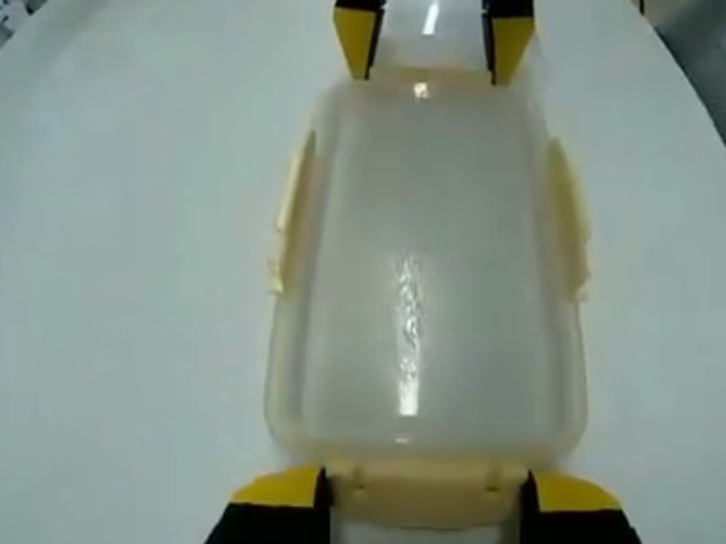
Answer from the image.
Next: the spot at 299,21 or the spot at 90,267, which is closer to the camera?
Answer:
The spot at 90,267 is nearer the lens.
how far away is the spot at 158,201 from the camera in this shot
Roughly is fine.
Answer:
Close to 7 in.
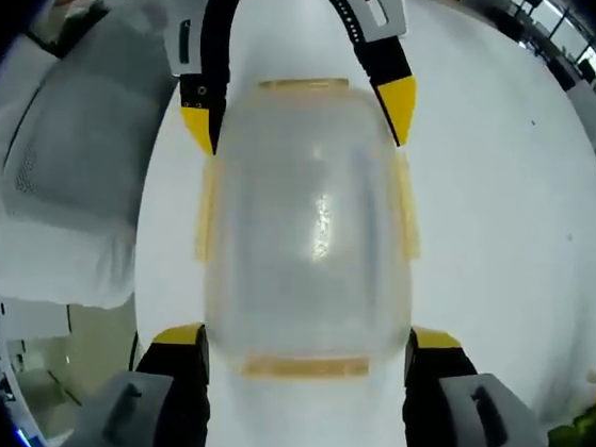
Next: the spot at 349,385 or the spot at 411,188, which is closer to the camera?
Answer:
The spot at 349,385 is nearer the lens.
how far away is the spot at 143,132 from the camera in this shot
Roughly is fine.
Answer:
Close to 9 in.
